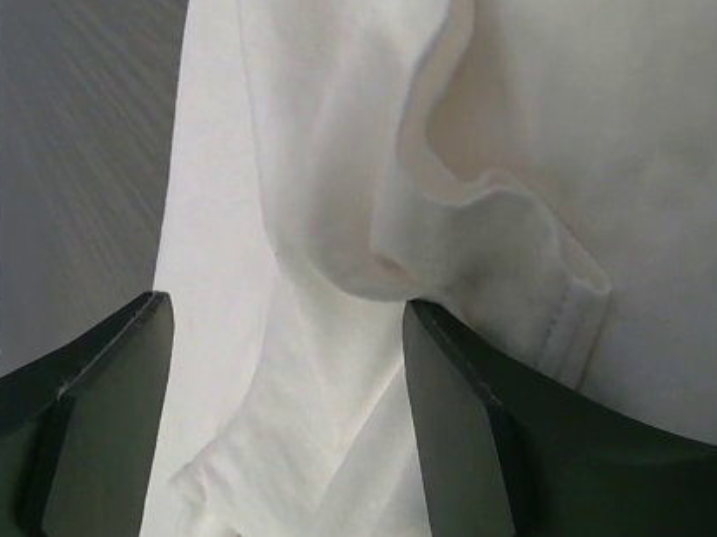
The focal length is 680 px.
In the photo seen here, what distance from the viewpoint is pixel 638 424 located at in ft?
0.262

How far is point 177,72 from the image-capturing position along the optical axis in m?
0.243

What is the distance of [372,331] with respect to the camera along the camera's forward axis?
0.546ft

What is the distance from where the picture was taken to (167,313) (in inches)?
5.47

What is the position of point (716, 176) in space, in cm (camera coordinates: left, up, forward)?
(-5.2, 1.4, 10.3)

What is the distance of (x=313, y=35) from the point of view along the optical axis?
15.4 cm

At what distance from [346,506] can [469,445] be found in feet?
0.290

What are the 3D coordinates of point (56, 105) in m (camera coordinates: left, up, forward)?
(0.180, 0.097, 0.385)

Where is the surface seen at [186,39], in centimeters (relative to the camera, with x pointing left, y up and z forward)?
(6.0, 7.9, 22.6)

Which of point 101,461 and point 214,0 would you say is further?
point 214,0

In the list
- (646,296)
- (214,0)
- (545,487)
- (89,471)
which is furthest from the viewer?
(214,0)

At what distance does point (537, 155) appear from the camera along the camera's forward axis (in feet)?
0.426

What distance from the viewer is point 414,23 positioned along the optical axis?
5.34 inches

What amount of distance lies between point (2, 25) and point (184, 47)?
34.7 cm

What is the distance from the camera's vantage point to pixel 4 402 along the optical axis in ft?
0.259

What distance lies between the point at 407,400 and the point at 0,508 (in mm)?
107

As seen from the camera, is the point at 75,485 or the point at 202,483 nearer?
the point at 75,485

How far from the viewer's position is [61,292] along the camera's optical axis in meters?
0.434

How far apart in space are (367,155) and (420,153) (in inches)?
0.52

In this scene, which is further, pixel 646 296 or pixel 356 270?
pixel 356 270

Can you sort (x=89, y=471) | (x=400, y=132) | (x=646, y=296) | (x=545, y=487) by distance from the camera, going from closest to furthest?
1. (x=545, y=487)
2. (x=89, y=471)
3. (x=646, y=296)
4. (x=400, y=132)

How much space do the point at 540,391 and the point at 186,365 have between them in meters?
0.194

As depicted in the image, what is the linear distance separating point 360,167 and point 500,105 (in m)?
0.033
